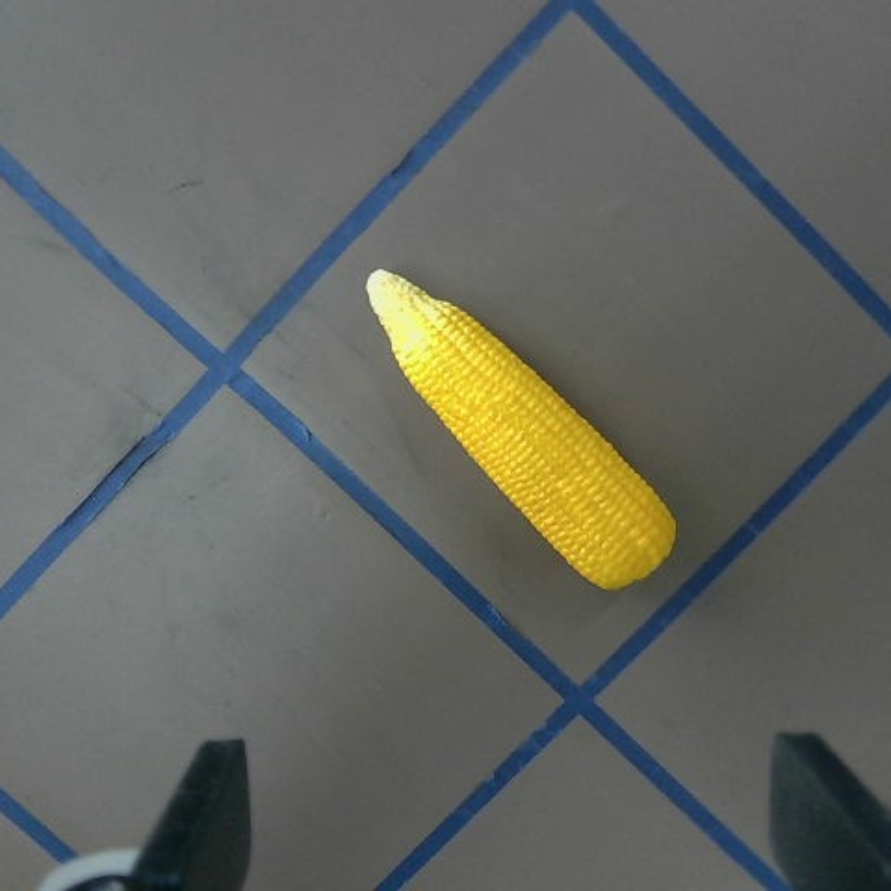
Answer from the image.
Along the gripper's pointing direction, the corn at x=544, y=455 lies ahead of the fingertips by 21.7 centimeters.
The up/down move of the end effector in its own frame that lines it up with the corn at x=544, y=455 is 3.2 centimeters up.
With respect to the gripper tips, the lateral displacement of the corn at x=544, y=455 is 3.5 centimeters right.
